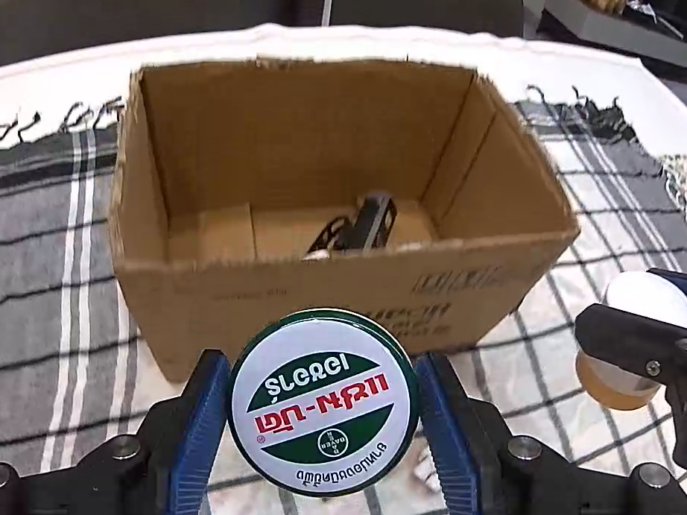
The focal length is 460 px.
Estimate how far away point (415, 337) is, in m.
0.286
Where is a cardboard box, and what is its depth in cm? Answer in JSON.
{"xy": [235, 157], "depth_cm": 32.4}
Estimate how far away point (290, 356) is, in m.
0.109
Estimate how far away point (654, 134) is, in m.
0.590
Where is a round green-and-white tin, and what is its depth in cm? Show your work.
Location: (325, 390)
Edges: (229, 402), (417, 402)
Size in pixels = 417 − 229 = 188 px
Real size ≈ 4.6 cm
Distance from the camera = focal length × real size / size in pixels = 460 × 4.6 / 188 = 11.3 cm
